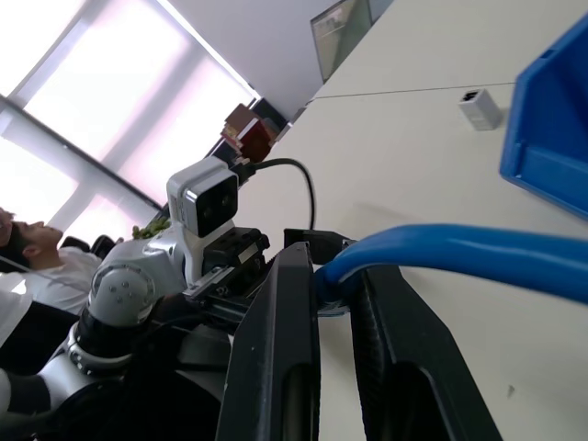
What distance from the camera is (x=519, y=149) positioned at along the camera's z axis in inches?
7.72

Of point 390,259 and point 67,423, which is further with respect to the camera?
point 67,423

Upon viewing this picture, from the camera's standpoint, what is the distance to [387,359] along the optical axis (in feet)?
0.197

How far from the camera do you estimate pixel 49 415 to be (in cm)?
30.9

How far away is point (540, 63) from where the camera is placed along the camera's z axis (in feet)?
0.622

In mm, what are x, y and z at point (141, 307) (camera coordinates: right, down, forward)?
(-131, 77, 323)

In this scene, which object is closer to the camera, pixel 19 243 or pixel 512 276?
pixel 512 276

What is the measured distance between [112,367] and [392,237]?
363 millimetres

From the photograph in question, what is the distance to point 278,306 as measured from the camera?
0.068m

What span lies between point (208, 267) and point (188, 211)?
50 mm

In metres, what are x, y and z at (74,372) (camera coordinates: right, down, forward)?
(-0.199, 0.141, 0.334)

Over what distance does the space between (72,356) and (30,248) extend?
94.2 centimetres

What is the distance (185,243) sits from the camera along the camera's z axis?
0.881ft

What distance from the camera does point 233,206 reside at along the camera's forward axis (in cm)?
27.5

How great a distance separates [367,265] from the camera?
68 mm

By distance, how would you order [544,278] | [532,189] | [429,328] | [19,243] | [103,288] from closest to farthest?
[544,278], [429,328], [532,189], [103,288], [19,243]
